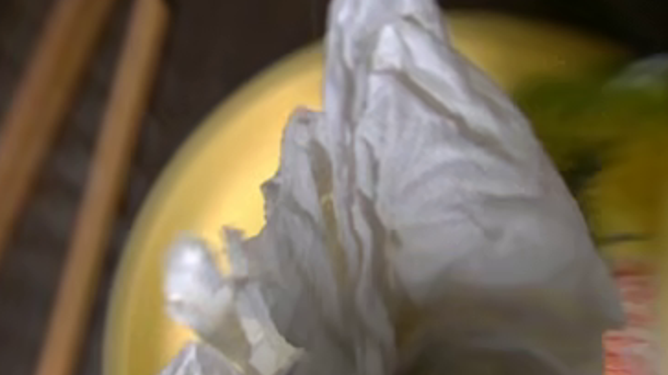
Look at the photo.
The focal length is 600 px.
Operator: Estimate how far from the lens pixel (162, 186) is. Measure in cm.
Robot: I'd say 18.2 cm.
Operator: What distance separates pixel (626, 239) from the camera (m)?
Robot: Close to 0.152 m.
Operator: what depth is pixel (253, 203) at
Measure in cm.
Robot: Around 18.5 cm.
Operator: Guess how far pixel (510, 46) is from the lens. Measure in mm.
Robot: Maybe 167 mm.
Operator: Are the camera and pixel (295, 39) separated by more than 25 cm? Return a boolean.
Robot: False
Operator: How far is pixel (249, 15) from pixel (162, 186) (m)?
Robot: Around 0.062 m.
